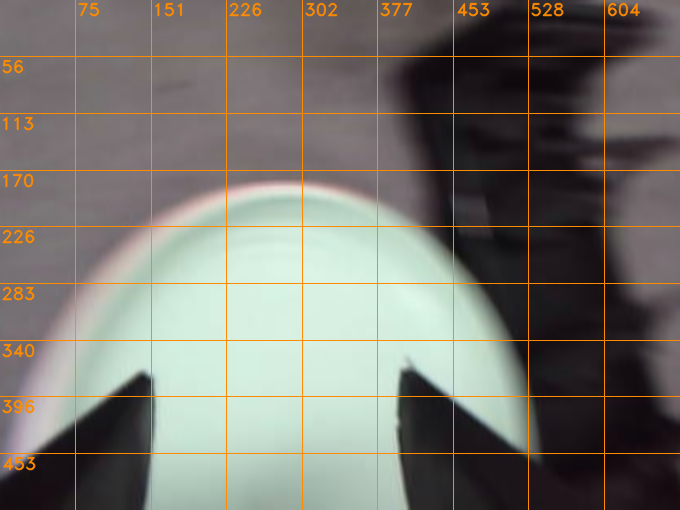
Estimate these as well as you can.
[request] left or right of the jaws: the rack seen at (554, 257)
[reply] right
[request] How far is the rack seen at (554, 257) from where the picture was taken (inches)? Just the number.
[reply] 15.2
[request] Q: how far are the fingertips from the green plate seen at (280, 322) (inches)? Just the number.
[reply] 6.7
